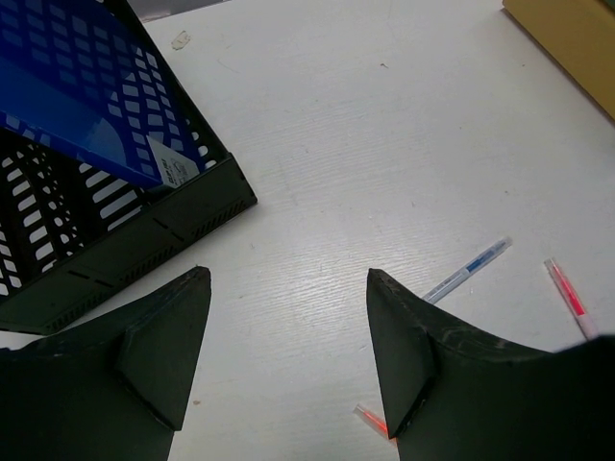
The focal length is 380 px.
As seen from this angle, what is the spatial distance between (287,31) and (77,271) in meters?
0.372

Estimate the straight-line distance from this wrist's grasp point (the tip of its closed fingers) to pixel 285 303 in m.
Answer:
0.216

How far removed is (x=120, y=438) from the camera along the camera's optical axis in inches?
3.09

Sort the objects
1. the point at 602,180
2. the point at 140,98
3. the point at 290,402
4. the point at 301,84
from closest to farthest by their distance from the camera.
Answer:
the point at 290,402 → the point at 602,180 → the point at 140,98 → the point at 301,84

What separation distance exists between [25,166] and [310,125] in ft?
1.140

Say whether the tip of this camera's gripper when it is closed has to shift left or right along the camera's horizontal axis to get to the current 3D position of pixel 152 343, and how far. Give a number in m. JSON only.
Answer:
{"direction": "left", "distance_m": 0.031}

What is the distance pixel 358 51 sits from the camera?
1.472 ft

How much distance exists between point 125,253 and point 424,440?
0.315 meters

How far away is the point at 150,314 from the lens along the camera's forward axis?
0.094 m

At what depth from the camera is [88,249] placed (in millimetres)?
302

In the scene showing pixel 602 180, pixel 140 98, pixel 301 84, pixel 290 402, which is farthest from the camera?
pixel 301 84

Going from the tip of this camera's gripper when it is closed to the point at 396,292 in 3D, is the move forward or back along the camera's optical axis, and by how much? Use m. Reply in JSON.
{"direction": "back", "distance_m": 0.036}

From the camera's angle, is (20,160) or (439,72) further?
(20,160)

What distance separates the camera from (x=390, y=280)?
12.6 centimetres

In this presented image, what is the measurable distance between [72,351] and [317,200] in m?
0.334

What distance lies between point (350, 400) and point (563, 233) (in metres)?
0.248

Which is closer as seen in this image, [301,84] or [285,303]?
[285,303]

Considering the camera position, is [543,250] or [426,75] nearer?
[543,250]

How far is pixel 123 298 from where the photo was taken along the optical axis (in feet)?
1.262

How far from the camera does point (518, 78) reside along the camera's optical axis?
40.7 centimetres

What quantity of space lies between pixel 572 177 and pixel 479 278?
0.459 feet

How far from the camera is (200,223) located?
0.368 m

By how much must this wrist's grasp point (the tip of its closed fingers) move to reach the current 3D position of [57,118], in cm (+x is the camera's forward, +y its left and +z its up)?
(10.5, 16.1, 9.6)

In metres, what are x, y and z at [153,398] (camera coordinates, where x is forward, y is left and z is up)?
(0.094, 0.037, -0.041)

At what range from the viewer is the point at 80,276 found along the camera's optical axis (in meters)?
0.325

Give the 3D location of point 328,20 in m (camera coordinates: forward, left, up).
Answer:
(0.472, -0.035, 0.269)

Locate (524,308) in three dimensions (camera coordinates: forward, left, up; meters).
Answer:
(0.330, -0.197, -0.066)
